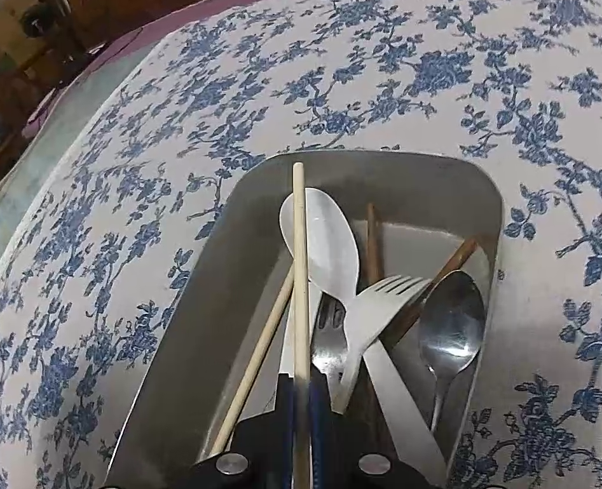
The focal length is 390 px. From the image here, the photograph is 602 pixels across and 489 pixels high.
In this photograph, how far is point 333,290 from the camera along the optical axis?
0.179 meters

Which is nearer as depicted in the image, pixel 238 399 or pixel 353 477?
pixel 353 477

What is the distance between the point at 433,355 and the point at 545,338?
5.4 cm

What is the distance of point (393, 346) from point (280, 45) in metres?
0.358

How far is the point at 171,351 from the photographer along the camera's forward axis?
158 millimetres

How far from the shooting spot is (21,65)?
123.3 centimetres

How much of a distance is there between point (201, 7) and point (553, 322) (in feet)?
4.268

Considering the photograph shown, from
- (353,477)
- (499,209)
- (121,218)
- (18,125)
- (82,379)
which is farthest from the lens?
(18,125)

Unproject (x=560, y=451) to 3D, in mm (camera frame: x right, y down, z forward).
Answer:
(107, 81, 117)

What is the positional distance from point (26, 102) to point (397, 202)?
5.719 feet

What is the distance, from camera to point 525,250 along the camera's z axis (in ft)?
0.564

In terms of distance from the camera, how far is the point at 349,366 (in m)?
0.151

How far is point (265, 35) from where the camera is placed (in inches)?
16.99

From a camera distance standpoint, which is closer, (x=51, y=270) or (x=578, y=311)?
(x=578, y=311)

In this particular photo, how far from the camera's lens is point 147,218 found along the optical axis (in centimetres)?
30.3

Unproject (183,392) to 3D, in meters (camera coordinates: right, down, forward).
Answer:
(-0.054, 0.067, 0.164)

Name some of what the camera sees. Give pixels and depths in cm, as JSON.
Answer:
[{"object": "white spoon", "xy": [326, 244], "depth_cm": 18.9}, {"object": "pale chopstick", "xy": [299, 270], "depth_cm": 14.8}, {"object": "grey metal tray", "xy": [202, 270], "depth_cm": 17.2}, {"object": "metal spoon", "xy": [453, 330], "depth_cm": 15.1}, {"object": "white fork", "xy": [377, 308], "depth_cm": 15.6}]

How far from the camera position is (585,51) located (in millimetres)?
236
